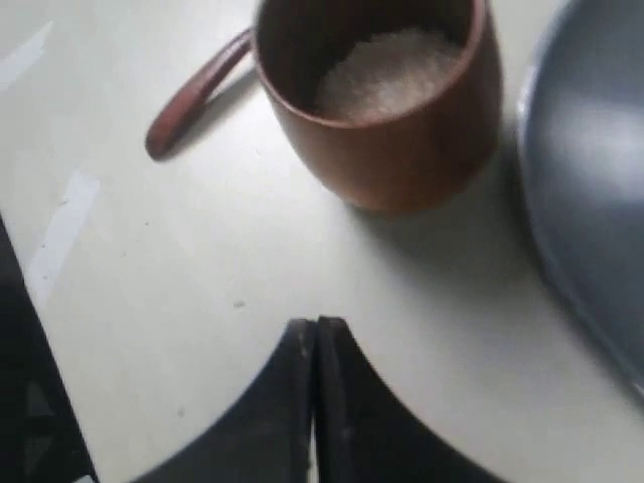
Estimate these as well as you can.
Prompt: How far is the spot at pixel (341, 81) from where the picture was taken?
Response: Approx. 0.186 meters.

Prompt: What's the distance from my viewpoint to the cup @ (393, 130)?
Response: Approx. 0.127 meters.

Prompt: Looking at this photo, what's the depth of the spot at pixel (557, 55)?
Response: Approx. 0.186 meters.

